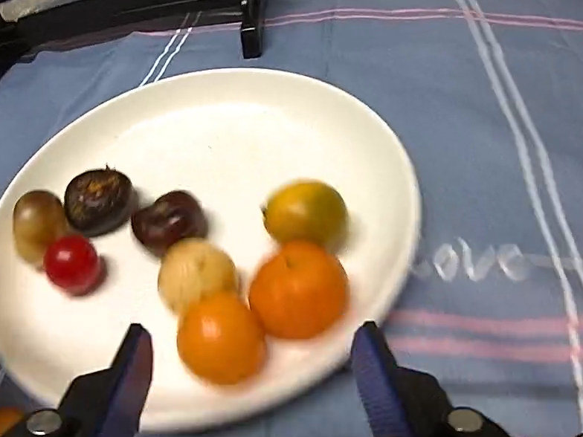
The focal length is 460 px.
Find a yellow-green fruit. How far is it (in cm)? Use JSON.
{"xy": [305, 210], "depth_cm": 21.4}
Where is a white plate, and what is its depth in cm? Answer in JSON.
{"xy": [226, 136], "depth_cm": 31.1}
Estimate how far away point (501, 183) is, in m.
0.243
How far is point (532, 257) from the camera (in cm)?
20.7
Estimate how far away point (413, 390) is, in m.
0.087
